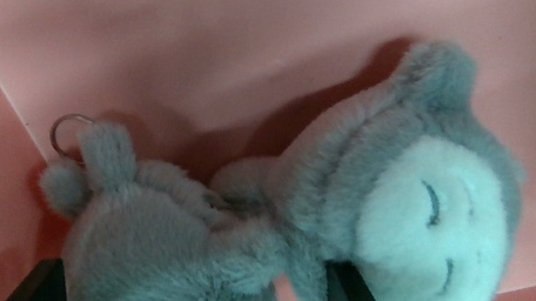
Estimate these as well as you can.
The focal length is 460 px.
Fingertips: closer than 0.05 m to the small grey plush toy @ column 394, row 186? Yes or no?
no
